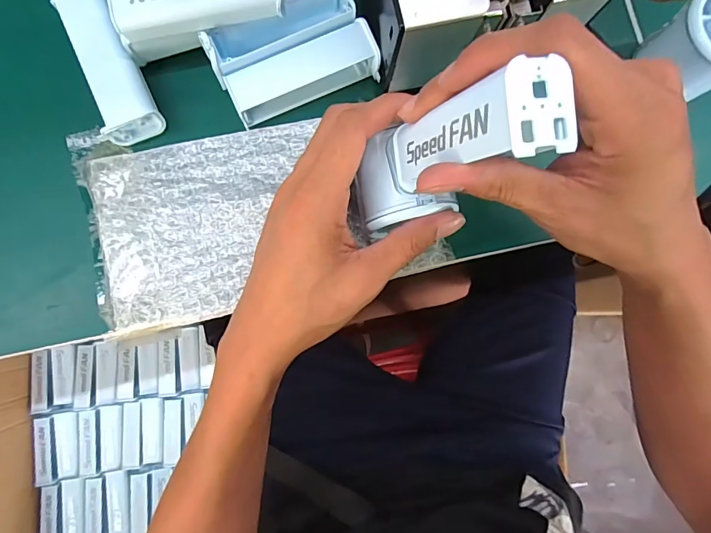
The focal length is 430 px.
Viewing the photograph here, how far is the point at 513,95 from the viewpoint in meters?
0.141

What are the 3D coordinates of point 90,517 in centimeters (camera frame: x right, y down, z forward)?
(-41.4, 39.2, 68.1)

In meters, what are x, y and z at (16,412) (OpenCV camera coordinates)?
(-0.524, 0.224, 0.663)

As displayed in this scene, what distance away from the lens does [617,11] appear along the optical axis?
1.041 feet

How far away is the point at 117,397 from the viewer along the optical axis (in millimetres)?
695

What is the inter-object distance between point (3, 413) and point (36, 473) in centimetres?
11.5

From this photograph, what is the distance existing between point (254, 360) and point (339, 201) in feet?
0.331

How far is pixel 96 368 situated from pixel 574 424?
93.7cm

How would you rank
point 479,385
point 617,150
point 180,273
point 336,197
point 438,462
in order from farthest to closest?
point 479,385 → point 438,462 → point 180,273 → point 336,197 → point 617,150

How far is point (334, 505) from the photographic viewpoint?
1.291 ft

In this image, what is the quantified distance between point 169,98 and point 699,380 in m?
0.369

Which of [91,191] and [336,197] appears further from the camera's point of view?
[91,191]

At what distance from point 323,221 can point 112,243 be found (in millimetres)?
160

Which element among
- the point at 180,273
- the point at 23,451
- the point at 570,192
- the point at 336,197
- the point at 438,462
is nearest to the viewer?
the point at 570,192

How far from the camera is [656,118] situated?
0.151 meters

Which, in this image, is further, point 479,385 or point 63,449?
point 63,449

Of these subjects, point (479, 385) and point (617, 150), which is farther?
point (479, 385)

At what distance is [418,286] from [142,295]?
19.92 inches

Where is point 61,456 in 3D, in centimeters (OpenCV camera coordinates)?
(-47.0, 30.3, 69.0)

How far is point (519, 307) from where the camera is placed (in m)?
0.548

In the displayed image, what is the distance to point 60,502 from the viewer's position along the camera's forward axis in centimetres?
68.5

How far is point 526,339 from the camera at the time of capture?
514 millimetres

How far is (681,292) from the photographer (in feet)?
0.698
